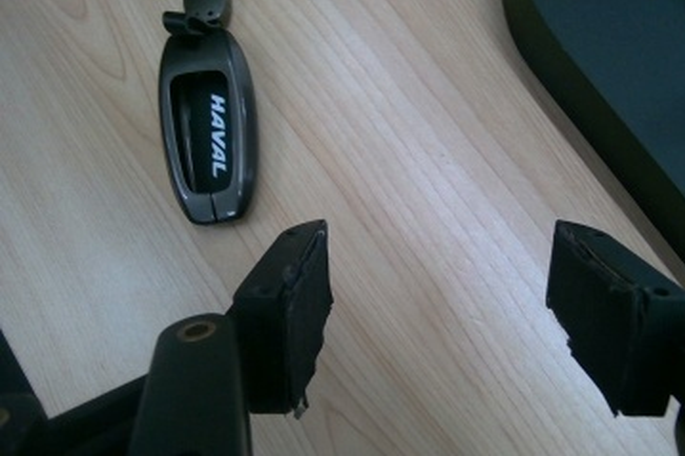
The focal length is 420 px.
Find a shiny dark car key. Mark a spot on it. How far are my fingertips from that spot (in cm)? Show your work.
Where the fingertips would meet: pixel (436, 250), depth ≈ 11.2 cm
Shiny dark car key: pixel (207, 84), depth ≈ 18.1 cm
Forward = object depth − fingertip depth = 18.1 − 11.2 = 6.9 cm
Right of the fingertips ≈ -9.5 cm
Down from the fingertips ≈ -6.9 cm
Distance = √(forward² + right² + down²) = √(6.9² + (-9.5)² + (-6.9)²) = 13.6 cm
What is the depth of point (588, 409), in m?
0.18
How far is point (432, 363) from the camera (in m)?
0.18
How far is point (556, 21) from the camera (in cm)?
20.5
